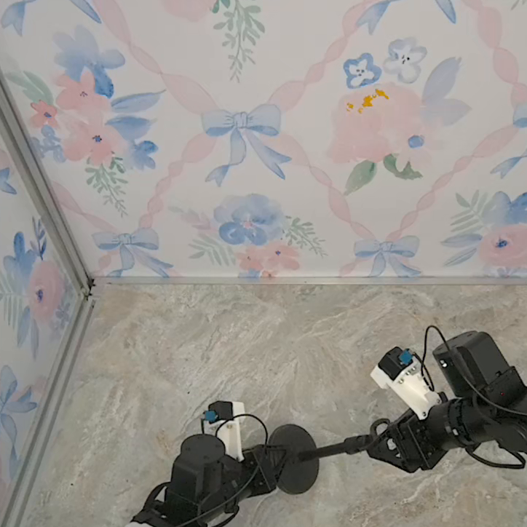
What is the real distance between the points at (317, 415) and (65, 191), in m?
0.67
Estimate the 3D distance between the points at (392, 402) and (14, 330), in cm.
71.8
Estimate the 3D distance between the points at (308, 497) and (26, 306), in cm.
64.7
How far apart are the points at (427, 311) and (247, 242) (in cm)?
42.1
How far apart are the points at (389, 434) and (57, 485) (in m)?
0.60
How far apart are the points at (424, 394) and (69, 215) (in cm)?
84.8
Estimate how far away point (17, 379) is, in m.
1.00
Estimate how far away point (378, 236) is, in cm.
118.3
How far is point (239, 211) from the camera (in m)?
1.13
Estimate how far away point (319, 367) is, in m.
1.08
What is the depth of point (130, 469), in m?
0.95
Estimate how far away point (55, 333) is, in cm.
116.3
